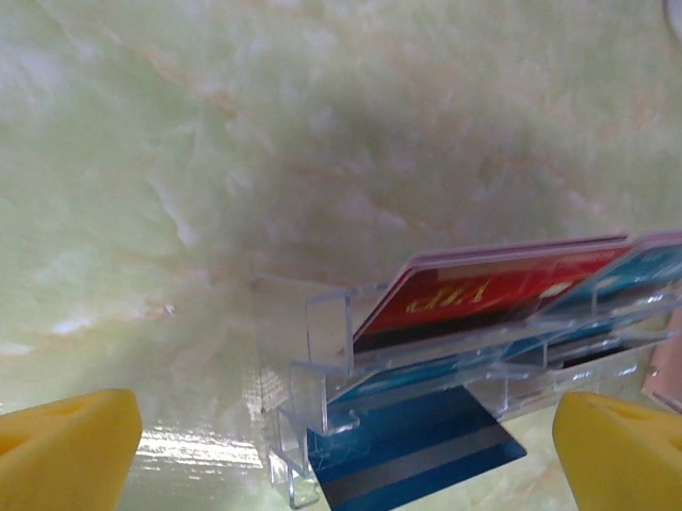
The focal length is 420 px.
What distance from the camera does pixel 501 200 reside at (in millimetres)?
260

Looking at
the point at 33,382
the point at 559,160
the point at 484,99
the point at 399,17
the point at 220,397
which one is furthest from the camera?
the point at 559,160

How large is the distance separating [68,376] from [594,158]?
340 millimetres

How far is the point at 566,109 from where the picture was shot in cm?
28.6

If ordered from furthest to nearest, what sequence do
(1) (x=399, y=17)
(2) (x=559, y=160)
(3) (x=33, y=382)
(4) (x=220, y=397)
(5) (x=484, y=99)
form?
(2) (x=559, y=160), (5) (x=484, y=99), (1) (x=399, y=17), (4) (x=220, y=397), (3) (x=33, y=382)

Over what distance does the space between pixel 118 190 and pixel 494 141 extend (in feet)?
0.690

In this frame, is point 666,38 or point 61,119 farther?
point 666,38

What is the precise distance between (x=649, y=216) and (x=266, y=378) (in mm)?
321

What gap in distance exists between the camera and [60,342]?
162 mm

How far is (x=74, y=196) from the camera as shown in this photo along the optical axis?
163 mm

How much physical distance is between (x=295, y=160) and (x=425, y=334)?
0.108 meters

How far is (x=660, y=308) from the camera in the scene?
207 millimetres

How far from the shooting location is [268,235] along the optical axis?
19.7 cm

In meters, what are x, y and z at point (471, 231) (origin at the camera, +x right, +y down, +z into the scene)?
(0.078, -0.014, 0.250)

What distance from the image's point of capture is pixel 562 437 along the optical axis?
9.5 cm

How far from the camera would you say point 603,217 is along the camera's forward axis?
0.304 m

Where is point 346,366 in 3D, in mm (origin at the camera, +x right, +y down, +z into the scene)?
(2, 31, 115)

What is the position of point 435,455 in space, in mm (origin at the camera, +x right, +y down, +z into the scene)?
(37, 79, 164)

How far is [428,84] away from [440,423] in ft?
0.585

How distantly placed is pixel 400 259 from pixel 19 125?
6.96 inches

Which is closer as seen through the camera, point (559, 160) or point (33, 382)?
point (33, 382)

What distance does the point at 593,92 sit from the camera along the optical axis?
0.978ft

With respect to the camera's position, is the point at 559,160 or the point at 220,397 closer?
the point at 220,397
